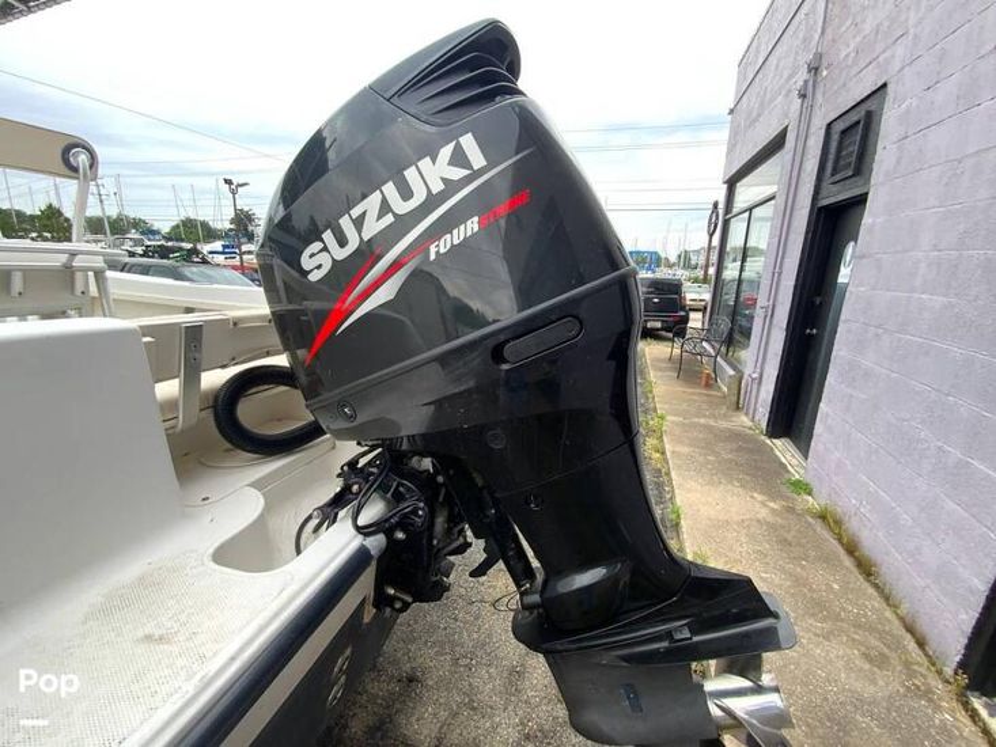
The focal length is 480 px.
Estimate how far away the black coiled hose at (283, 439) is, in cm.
140.6
